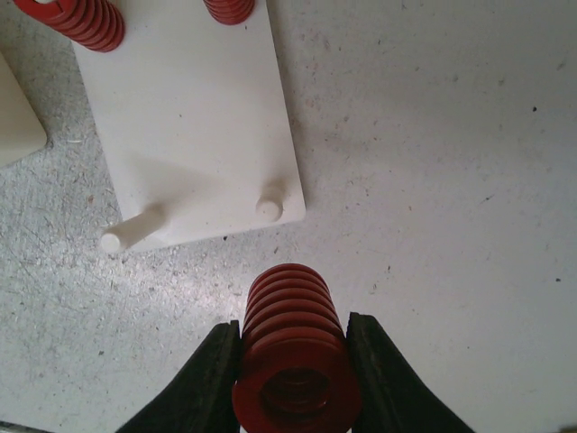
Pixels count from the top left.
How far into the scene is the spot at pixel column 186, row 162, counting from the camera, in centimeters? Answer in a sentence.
The depth of the spot at pixel column 186, row 162 is 22.5 centimeters.
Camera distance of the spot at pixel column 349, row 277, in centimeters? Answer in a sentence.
From the viewpoint of this photo, the spot at pixel column 349, row 277 is 25.7 centimeters away.
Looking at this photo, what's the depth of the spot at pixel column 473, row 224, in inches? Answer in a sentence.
The spot at pixel column 473, row 224 lies at roughly 9.9 inches from the camera.
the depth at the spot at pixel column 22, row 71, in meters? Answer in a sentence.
Along the camera's viewing axis, the spot at pixel column 22, row 71 is 0.225 meters out.
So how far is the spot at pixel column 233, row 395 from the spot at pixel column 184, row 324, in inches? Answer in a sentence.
As the crow flies, the spot at pixel column 233, row 395 to the spot at pixel column 184, row 324 is 7.5 inches.
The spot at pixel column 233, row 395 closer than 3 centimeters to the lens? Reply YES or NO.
NO.
